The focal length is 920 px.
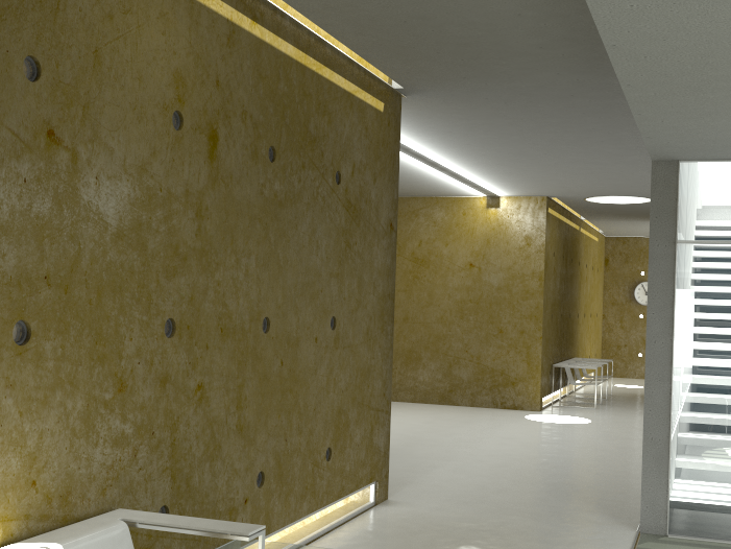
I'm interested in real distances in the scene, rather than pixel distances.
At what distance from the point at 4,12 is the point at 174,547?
101 inches

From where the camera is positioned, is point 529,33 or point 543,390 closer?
point 529,33

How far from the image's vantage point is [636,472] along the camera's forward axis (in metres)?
9.00

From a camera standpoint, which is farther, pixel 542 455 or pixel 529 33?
pixel 542 455

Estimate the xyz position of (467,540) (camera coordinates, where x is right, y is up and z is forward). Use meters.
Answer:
(0.70, -1.82, 6.26)

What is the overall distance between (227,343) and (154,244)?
87 centimetres

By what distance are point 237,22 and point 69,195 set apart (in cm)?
169

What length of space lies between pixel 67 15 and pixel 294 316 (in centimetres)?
251

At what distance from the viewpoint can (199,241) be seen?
4.74m

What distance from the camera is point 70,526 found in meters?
3.78

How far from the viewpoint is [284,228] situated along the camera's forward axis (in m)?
5.64

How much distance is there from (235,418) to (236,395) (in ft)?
0.41

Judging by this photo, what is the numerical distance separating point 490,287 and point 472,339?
86 centimetres

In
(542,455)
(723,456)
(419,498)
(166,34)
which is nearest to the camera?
(166,34)

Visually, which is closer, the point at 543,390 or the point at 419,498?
the point at 419,498

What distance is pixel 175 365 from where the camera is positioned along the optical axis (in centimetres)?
456

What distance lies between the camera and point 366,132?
22.6 ft

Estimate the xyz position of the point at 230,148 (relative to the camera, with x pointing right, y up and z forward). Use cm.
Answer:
(-72, 67, 502)

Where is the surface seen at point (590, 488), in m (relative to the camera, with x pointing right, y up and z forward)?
(2.01, -1.91, 8.12)

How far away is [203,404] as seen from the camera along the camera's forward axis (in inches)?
189

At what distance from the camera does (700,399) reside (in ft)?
21.2

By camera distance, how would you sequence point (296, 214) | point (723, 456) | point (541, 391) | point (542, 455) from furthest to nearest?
point (541, 391) → point (542, 455) → point (723, 456) → point (296, 214)

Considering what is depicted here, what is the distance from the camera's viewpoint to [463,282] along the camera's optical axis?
47.5ft
